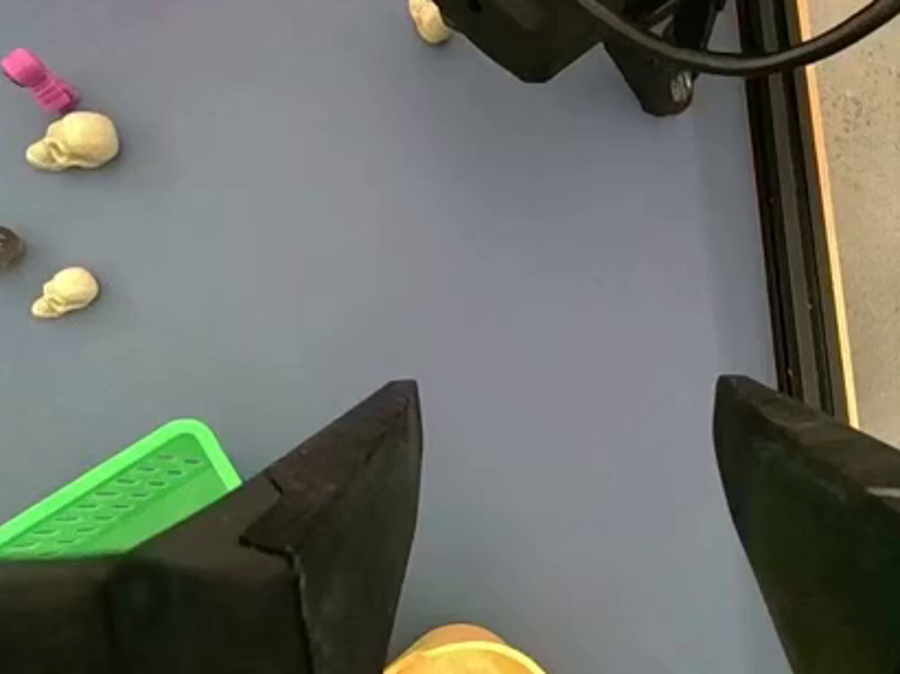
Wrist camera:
Measure how far the green tray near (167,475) is from the gripper's fingertips. (Unit: mm)
=> 192 millimetres
Which direction, left or right, aligns the end effector with the cream skull near (79,145)?
=> left
How far would the fingers have to move in a straight line to touch the pink trinket? (Unit: mm)
=> 266 millimetres
How far ahead along the tool axis is the cream skull near (79,145) from the TCP? (Unit: mm)
=> 178 millimetres
How far up or down in the gripper frame must the TCP shift to be aligned with the cream skull near (79,145)? (Unit: mm)
=> 15 millimetres up
